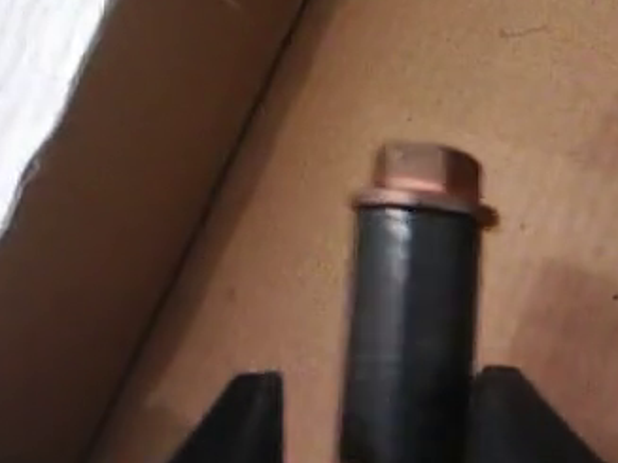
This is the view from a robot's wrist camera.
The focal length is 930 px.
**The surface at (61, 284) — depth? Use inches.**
~7.4 inches.

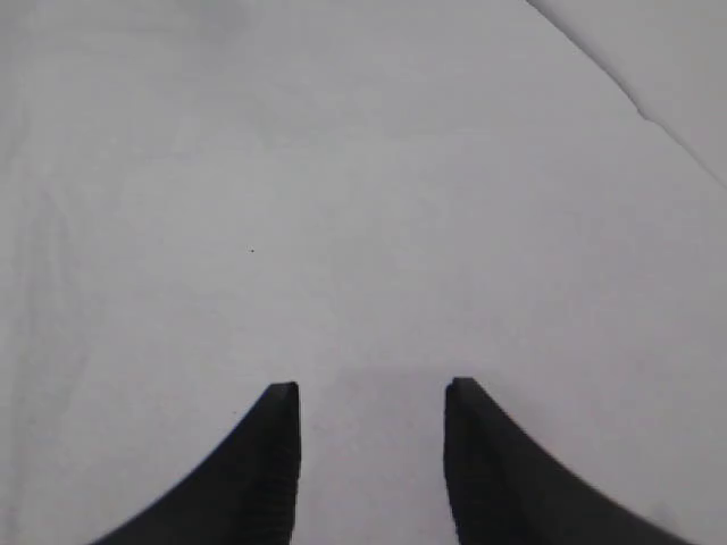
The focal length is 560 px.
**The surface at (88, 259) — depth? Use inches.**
~7.8 inches.

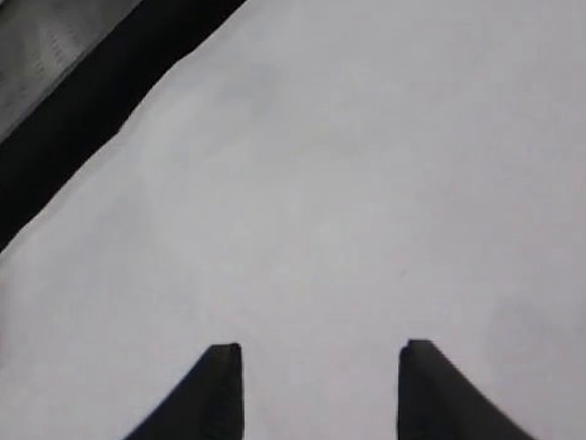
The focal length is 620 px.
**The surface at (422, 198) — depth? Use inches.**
~12.3 inches.

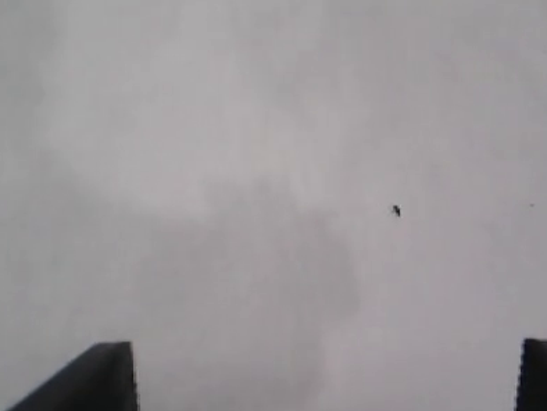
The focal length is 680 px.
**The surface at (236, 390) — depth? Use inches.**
~6.8 inches.

